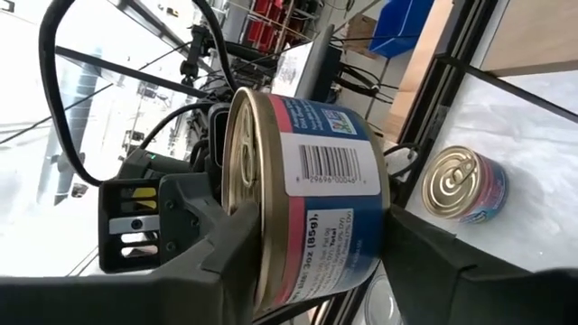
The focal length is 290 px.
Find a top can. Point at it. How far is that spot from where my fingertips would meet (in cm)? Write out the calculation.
Where the fingertips would meet: at (320, 212), depth ≈ 10.9 cm
Top can: at (452, 183), depth ≈ 32.5 cm
Forward = object depth - fingertip depth = 32.5 - 10.9 = 21.6 cm
Right of the fingertips ≈ 17.0 cm
Down from the fingertips ≈ 0.5 cm
Total distance = √(forward² + right² + down²) = √(21.6² + 17.0² + 0.5²) = 27.5 cm
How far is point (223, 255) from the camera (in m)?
0.066
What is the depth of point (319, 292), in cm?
9.9
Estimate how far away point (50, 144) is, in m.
3.094
